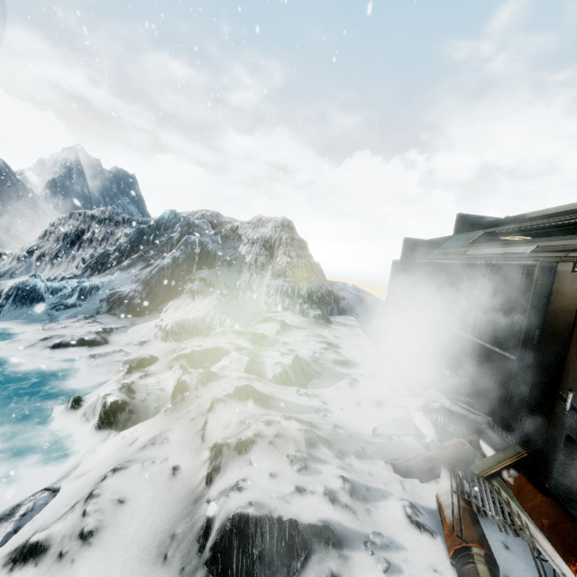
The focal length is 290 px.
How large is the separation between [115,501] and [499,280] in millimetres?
6235

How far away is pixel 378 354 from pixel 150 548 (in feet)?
22.9

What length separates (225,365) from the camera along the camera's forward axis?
6344 mm

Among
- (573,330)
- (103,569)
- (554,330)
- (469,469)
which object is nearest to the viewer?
(103,569)

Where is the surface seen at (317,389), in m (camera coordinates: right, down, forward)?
(0.62, 2.12, 6.07)

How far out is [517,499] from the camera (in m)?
3.15

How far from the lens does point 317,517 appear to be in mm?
2621

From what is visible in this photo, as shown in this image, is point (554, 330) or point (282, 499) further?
point (554, 330)

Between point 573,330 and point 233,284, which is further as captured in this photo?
point 233,284

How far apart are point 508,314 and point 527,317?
360 millimetres

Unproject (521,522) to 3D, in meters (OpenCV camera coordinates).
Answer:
(2.35, 2.36, 2.91)

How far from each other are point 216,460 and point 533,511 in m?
3.32

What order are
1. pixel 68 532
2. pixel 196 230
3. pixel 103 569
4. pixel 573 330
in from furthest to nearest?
pixel 196 230
pixel 573 330
pixel 68 532
pixel 103 569

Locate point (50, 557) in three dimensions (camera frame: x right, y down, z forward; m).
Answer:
(-2.25, 2.54, 2.72)

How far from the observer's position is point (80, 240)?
18531 mm

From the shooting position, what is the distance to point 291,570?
235cm

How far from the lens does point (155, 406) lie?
5492 mm

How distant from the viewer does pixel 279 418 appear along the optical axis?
383cm

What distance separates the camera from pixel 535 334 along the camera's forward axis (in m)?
4.23

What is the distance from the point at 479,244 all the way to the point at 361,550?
6.63 meters

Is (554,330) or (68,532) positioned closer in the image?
(68,532)

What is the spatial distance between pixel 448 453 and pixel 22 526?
515 centimetres

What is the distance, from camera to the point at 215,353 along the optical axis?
23.8ft
